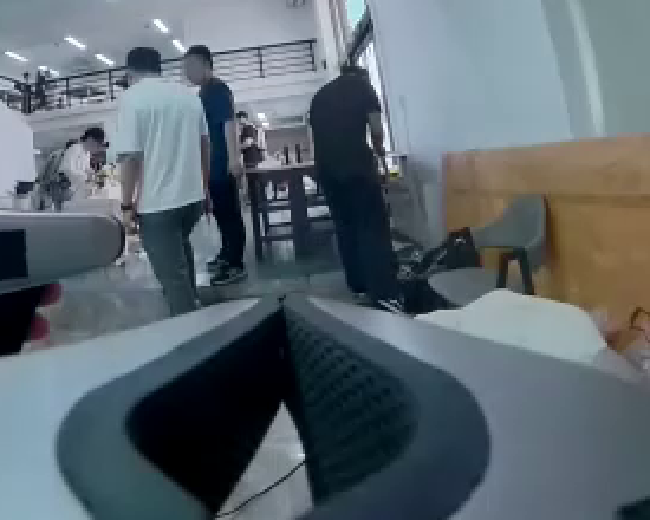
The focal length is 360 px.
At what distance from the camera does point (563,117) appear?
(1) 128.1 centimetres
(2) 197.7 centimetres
(1) 128.1 centimetres
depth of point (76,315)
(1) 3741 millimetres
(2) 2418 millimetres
(2) 2418 millimetres
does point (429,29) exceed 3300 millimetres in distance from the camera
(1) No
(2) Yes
(1) No
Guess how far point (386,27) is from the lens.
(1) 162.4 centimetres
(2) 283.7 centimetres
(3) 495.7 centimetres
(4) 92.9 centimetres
(2) 283.7 centimetres
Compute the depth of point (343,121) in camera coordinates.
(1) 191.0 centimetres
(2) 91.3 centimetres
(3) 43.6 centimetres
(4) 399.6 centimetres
(1) 191.0 centimetres
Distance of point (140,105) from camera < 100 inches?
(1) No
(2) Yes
(2) Yes
